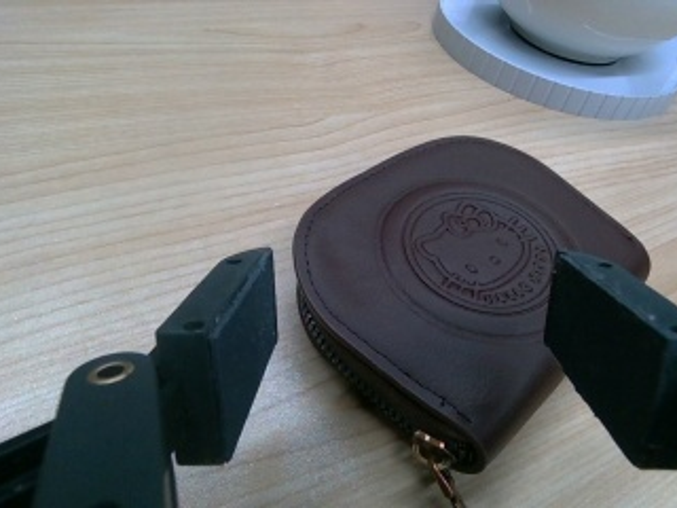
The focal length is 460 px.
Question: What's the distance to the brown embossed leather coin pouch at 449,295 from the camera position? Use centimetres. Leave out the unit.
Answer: 12.6

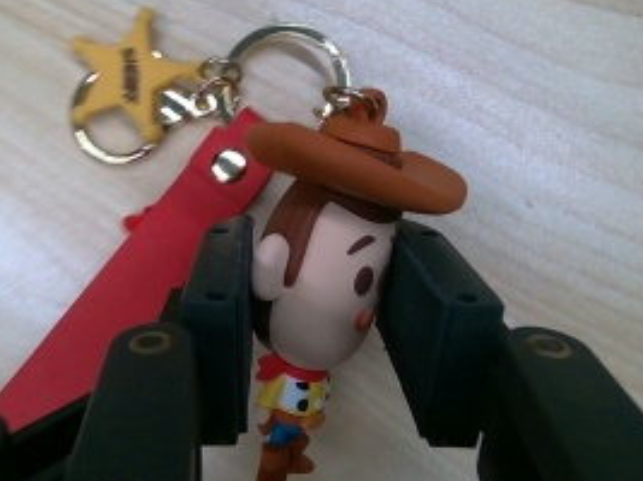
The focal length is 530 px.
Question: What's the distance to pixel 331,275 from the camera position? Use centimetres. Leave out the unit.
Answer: 8.6

